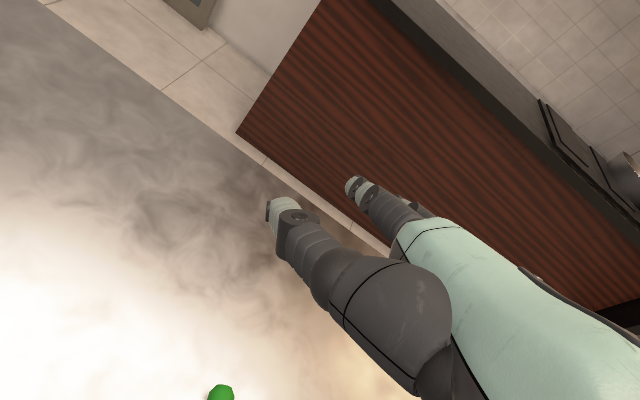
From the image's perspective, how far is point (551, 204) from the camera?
1658 mm

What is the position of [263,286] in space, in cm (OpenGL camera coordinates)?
(-7.9, -12.0, -52.0)

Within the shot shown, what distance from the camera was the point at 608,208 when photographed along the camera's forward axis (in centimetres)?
155.2

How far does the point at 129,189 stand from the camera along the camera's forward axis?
482mm

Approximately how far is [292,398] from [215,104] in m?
1.709

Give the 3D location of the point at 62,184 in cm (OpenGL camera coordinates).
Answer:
(-30.2, 1.8, -43.8)

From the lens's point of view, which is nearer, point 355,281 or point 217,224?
point 355,281

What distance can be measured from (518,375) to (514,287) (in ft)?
0.085

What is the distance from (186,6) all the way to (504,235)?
2.101 metres

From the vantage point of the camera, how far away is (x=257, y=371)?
17.82 inches

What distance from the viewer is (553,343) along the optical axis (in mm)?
70

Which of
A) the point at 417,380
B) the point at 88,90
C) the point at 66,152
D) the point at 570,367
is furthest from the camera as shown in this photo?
the point at 88,90

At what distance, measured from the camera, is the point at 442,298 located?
0.313 feet

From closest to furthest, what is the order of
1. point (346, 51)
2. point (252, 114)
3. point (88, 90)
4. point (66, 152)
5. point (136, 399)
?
1. point (136, 399)
2. point (66, 152)
3. point (88, 90)
4. point (346, 51)
5. point (252, 114)

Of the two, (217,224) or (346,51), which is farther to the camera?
(346,51)

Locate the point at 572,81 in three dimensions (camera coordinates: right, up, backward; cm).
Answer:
(127.3, 59.8, -188.5)

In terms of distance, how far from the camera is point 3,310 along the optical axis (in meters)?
0.348

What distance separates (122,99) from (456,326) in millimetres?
591

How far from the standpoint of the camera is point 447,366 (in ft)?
0.283

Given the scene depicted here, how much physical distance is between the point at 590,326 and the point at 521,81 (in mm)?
2231

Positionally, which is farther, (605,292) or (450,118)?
(605,292)

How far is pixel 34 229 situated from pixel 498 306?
0.465 meters

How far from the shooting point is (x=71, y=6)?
1.716 metres
